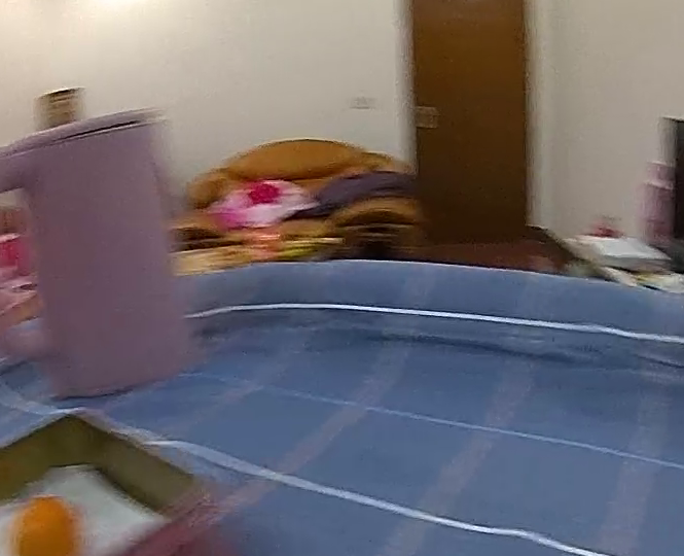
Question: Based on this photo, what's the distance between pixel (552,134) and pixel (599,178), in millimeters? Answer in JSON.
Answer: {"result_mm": 950}

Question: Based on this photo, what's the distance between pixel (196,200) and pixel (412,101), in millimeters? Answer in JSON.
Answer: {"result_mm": 1587}

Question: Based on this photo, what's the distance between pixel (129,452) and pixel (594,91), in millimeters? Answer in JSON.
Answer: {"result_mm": 3433}

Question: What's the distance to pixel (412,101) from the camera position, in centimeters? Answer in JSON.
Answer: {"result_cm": 430.3}

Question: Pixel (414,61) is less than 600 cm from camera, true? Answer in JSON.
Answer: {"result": true}

